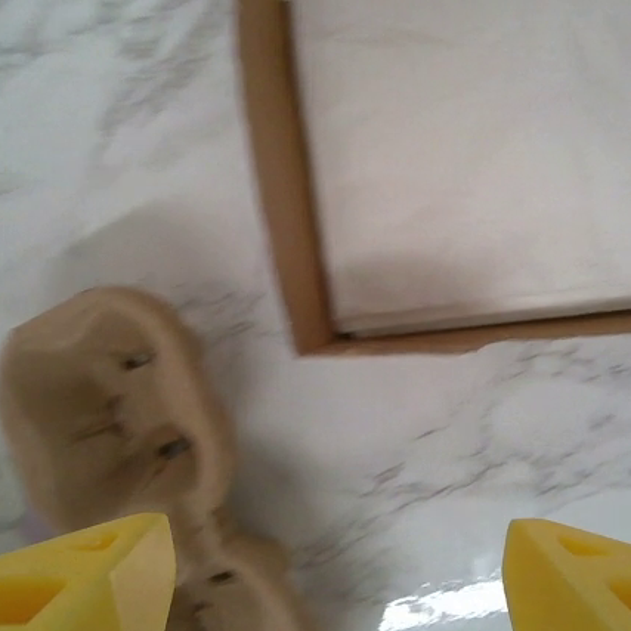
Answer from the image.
Along where the gripper points, the separation between its tips and the cardboard tray at pixel (265, 46) is 16 centimeters.
In the eye-in-hand camera, the up/down gap between the gripper's aim and the cardboard tray at pixel (265, 46) is 7 centimeters up.
To grasp the white sheet at pixel (550, 138), the jaws have to slide right.
The approach-axis offset between the TCP and the white sheet at pixel (550, 138) is 14 centimeters.
From the wrist cam's viewpoint, getting the tool on the white sheet at pixel (550, 138) means going up.
Relative to the gripper, the cardboard tray at pixel (265, 46) is on the left.
